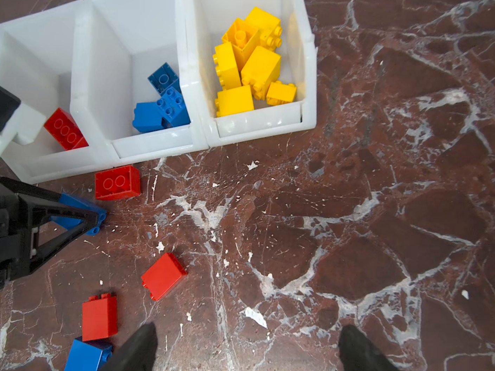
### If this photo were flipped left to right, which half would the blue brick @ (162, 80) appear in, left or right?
Right

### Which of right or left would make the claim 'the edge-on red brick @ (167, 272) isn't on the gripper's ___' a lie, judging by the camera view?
Left

